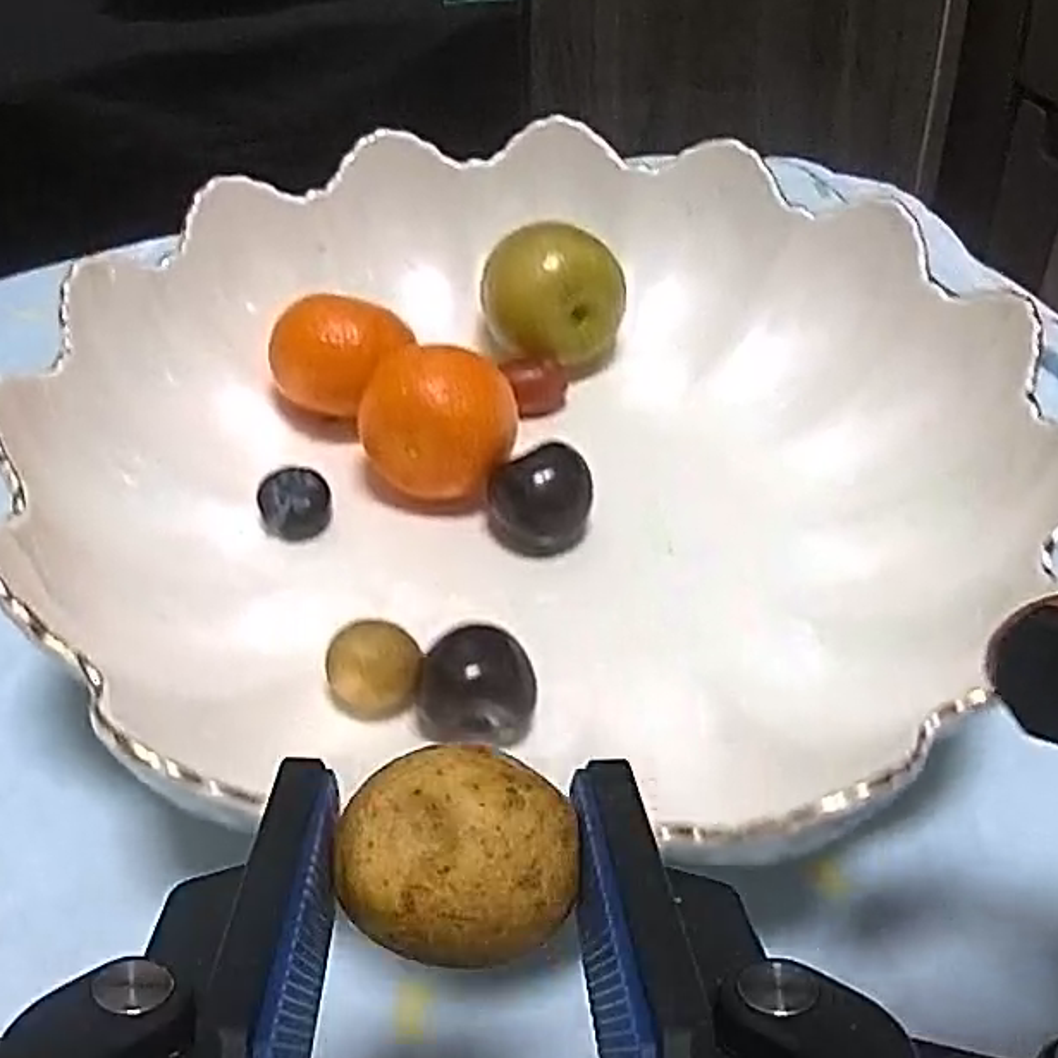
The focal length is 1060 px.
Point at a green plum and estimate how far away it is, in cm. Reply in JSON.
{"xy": [549, 288], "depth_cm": 32.6}
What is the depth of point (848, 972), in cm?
20.3
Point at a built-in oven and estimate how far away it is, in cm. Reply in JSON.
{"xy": [50, 38], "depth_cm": 50.9}
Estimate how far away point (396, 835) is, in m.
0.11
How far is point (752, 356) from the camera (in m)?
0.34
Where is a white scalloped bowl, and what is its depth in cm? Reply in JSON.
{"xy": [845, 451], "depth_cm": 30.8}
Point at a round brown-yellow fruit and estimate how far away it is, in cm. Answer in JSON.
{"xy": [455, 861], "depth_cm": 10.4}
